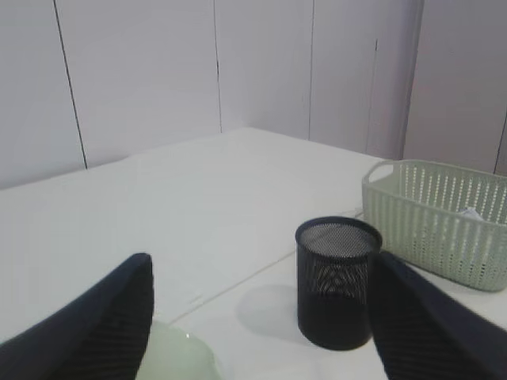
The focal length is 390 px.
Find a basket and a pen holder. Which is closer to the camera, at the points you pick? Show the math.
Basket: pixel (440, 218), depth ≈ 44.7 cm
Pen holder: pixel (337, 280), depth ≈ 35.4 cm
Compare the depths: 35.4 < 44.7
Closer to the camera: pen holder
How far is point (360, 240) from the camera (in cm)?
40.1
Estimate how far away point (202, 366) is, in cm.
31.1
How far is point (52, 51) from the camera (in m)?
0.791
